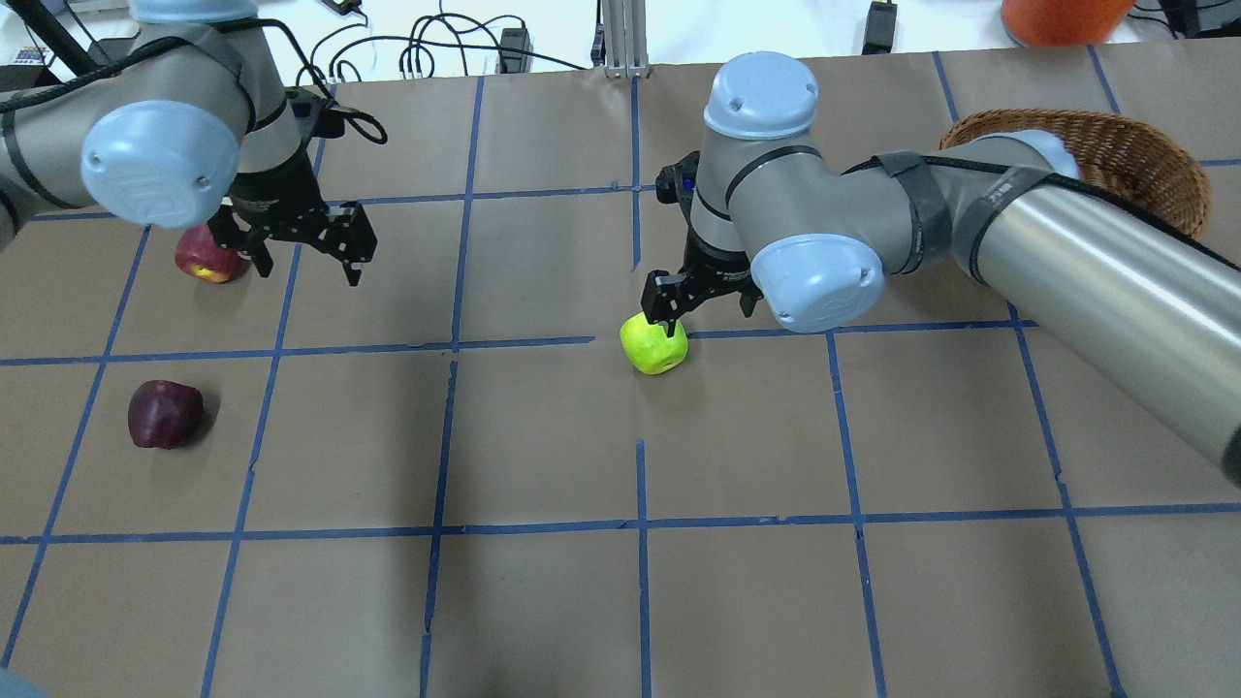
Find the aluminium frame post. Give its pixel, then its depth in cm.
(625, 56), 103.5 cm
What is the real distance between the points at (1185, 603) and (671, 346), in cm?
61.4
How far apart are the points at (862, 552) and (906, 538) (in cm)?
5.4
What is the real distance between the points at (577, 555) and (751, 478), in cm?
22.2
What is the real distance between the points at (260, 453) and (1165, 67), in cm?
140.2
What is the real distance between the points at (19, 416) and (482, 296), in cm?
62.1
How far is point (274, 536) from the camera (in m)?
0.80
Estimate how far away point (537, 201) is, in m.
0.98
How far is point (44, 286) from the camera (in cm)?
97.3
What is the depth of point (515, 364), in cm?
87.6
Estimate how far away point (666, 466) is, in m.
0.81
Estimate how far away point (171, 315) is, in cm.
94.0
